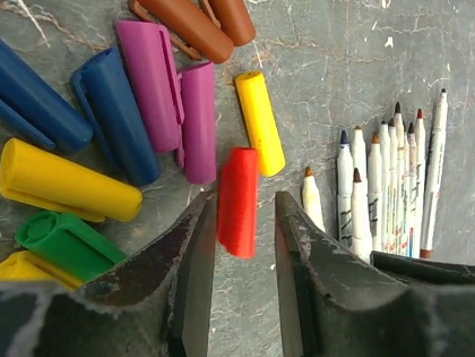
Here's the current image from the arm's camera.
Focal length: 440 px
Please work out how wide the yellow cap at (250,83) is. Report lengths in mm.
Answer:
In reality, the yellow cap at (250,83) is 11 mm wide.
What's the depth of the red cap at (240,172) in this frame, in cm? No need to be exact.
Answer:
Measured from the camera, the red cap at (240,172) is 17 cm away.
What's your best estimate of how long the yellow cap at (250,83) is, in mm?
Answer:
Based on the photo, the length of the yellow cap at (250,83) is estimated at 43 mm.
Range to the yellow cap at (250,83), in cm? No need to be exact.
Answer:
The yellow cap at (250,83) is at a depth of 17 cm.
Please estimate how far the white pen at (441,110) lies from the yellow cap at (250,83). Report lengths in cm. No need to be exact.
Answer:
Taking depth into account, the white pen at (441,110) and the yellow cap at (250,83) are 22 cm apart.
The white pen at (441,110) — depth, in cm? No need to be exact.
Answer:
The white pen at (441,110) appears at a camera distance of 33 cm.
